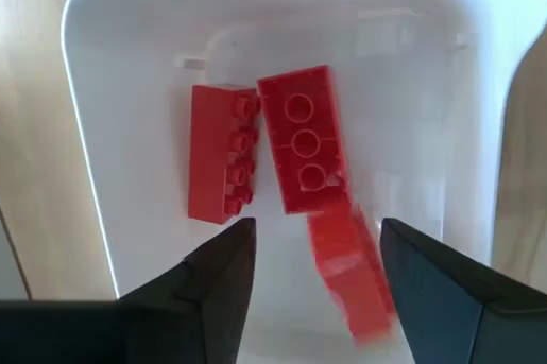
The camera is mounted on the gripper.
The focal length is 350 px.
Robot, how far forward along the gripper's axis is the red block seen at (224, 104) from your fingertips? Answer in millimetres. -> 59 mm along the approach axis.
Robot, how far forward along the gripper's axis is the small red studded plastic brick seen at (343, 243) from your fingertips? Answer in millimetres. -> 42 mm along the approach axis.
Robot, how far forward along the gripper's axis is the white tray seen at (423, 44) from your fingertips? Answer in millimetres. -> 73 mm along the approach axis.
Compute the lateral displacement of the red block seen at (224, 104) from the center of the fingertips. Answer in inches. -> Just about 1.6 in left.
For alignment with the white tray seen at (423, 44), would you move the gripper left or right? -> right
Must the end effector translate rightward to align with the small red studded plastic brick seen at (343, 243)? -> Yes
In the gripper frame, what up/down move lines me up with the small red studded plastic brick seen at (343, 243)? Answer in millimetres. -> Move the gripper 28 mm down.
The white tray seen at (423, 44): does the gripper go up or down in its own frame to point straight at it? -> Move the gripper up.
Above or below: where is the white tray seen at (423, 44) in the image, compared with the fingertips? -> In the image, the white tray seen at (423, 44) is above the fingertips.
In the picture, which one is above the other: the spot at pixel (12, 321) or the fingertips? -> The fingertips appear above the spot at pixel (12, 321) in the picture.
